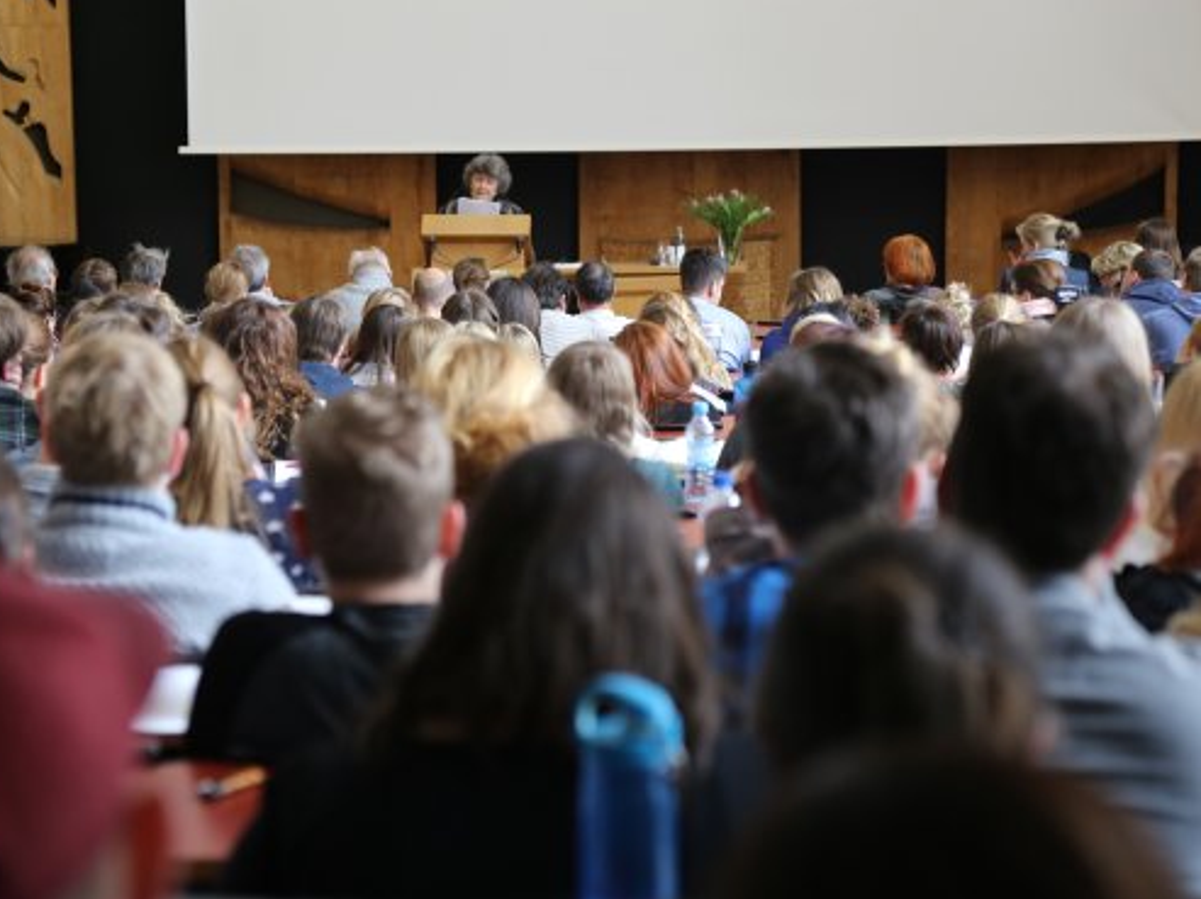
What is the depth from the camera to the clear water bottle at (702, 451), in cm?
789.9
